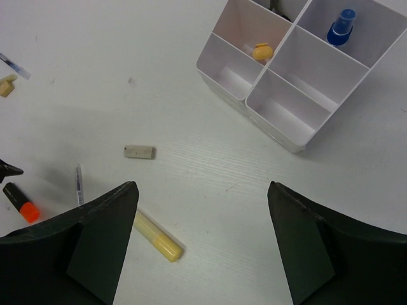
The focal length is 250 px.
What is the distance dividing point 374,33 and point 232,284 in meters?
0.357

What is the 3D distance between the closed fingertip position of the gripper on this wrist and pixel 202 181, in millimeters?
247

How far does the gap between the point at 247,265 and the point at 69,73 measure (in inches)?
19.64

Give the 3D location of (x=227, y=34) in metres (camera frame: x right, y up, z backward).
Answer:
(0.038, 0.170, -0.364)

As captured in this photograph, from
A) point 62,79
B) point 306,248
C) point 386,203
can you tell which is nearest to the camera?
point 306,248

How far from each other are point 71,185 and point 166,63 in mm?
287

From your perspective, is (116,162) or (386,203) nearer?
(386,203)

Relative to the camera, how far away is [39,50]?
0.559 m

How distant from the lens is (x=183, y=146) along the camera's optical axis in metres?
0.414

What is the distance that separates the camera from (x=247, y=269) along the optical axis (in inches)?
13.84

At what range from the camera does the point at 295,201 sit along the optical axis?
104 mm

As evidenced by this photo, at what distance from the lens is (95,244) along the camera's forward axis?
0.093m

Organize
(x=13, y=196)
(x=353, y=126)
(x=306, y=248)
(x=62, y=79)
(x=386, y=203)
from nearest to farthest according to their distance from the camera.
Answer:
(x=306, y=248) → (x=386, y=203) → (x=353, y=126) → (x=13, y=196) → (x=62, y=79)

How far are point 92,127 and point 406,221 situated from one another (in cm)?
51.2

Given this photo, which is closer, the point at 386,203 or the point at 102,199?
the point at 102,199

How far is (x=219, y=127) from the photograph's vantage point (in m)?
0.404

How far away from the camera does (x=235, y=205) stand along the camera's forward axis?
373 millimetres

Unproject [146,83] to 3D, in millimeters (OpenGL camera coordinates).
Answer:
(-100, 125, -459)

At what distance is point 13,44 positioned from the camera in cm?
58.9

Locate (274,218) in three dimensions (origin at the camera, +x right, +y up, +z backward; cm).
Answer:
(3.9, -3.6, -13.4)

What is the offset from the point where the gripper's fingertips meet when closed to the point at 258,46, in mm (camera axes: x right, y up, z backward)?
(69, 147, -150)

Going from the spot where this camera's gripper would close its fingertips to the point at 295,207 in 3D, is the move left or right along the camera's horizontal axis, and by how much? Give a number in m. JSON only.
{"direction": "right", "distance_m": 0.038}

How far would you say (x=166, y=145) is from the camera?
0.424m

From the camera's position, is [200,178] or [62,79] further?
[62,79]

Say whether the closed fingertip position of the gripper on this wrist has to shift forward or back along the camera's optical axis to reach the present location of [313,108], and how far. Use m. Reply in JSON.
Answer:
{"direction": "forward", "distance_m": 0.149}

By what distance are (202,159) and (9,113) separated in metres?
0.462

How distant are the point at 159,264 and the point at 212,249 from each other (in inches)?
3.49
